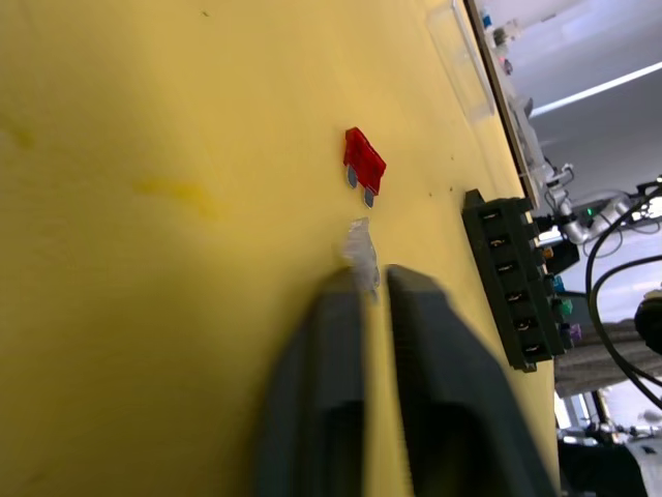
<question>closer to camera: pixel [179, 227] or the red fuse at [363, 162]?</question>
<answer>pixel [179, 227]</answer>
<question>From where this photo was taken, how far away is pixel [291, 159]?</question>
<answer>3.8 inches</answer>
<question>From the red fuse at [363, 162], how far is pixel [291, 159]?</question>
<answer>1.3 inches</answer>
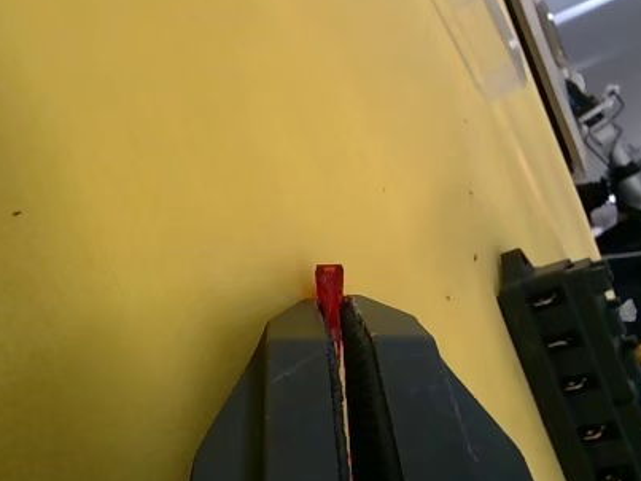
<question>closer to camera: the small red fuse at [330, 282] or pixel [525, 195]?</question>
<answer>the small red fuse at [330, 282]</answer>
<question>From where this photo was taken, how far away is pixel [492, 426]?</question>
<answer>2.7 inches</answer>
<question>From pixel [525, 195], how far is the small red fuse at [330, 282]?</question>
<answer>9.9 inches</answer>
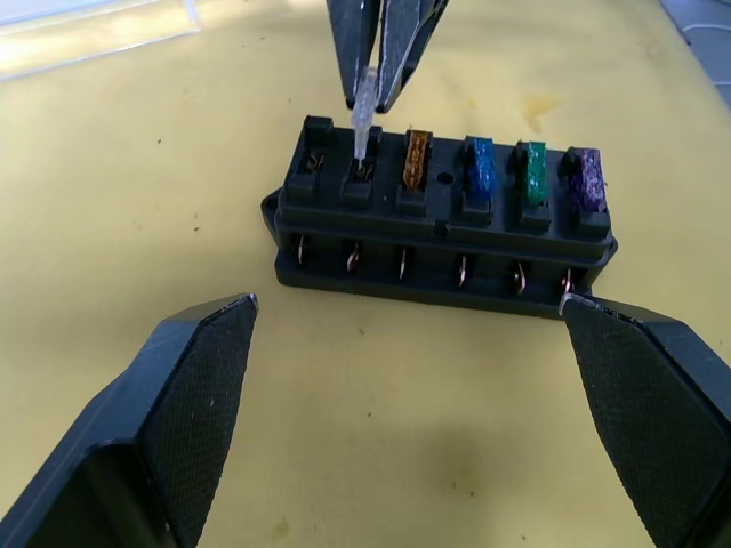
<question>From where this photo was taken, how far away is pixel [307, 187]?</question>
<answer>4.9 inches</answer>
<question>From pixel [412, 379], how far is pixel [366, 407]?</question>
<answer>0.6 inches</answer>
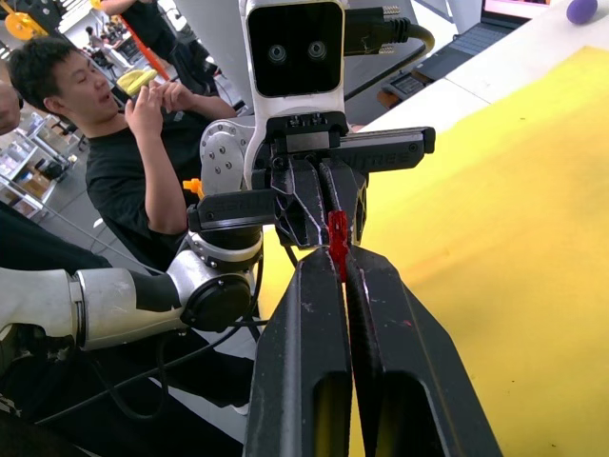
<question>From where this photo was taken, how far away is the person at [106, 143]?</question>
<answer>36.3 inches</answer>
<question>From pixel [543, 114], how far is the person at [106, 143]?</question>
<answer>36.3 inches</answer>
